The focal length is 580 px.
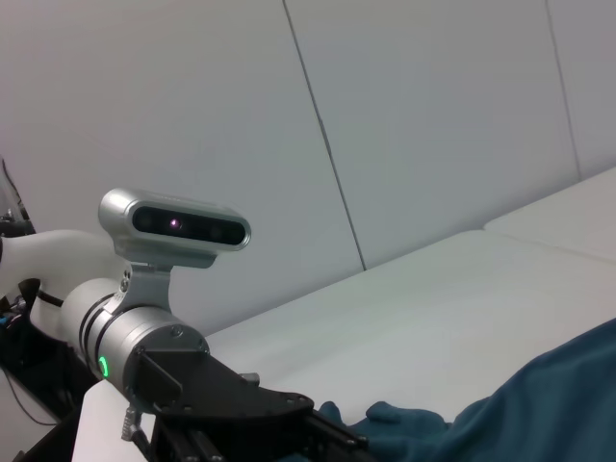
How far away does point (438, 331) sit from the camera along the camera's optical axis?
0.61m

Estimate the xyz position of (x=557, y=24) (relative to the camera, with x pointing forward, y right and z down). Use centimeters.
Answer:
(88.4, 36.6, -31.5)

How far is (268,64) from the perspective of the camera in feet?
2.56

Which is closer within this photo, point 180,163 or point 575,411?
point 575,411

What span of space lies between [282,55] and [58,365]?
131.3 centimetres

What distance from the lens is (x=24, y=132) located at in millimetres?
717

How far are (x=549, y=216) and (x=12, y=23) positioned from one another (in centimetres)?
73.3

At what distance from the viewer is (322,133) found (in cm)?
82.2

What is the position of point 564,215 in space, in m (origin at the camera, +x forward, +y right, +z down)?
(0.810, 0.345, -0.026)

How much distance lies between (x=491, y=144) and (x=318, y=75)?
291mm

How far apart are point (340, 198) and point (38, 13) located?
445 millimetres

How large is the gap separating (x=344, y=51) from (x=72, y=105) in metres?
0.36

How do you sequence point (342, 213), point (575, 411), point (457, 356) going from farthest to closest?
point (342, 213), point (457, 356), point (575, 411)

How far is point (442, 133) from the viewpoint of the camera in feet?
2.85

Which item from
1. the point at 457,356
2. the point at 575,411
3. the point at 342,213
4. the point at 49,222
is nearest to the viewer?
the point at 575,411

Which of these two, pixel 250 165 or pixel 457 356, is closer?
pixel 457 356

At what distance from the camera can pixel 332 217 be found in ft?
2.78

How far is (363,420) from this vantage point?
493 mm

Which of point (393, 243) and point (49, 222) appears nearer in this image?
point (49, 222)

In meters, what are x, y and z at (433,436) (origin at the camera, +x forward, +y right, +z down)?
(0.423, 0.086, 0.146)

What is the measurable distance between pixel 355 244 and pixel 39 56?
0.48 metres

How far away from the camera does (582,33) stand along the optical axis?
896mm

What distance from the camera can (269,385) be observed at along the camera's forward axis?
2.009ft
